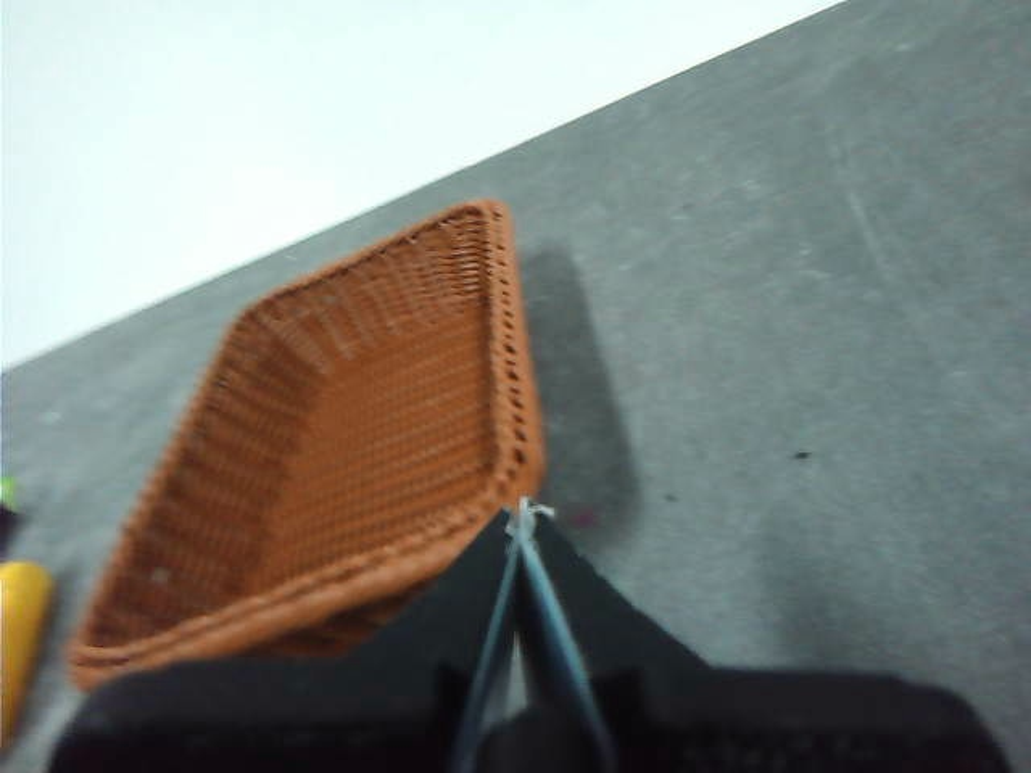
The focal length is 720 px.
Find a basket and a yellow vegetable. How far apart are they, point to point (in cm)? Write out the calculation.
Basket: pixel (360, 427), depth ≈ 41.3 cm
Yellow vegetable: pixel (26, 586), depth ≈ 40.4 cm
Gap across the image ≈ 20.3 cm
Depth gap = 41.3 - 40.4 = 0.9 cm
Straight-line distance = √(gap across the image² + depth gap²) = √(20.3² + 0.9²) = 20.3 cm
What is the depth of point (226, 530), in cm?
35.8
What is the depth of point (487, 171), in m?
0.690
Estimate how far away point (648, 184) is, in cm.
52.1
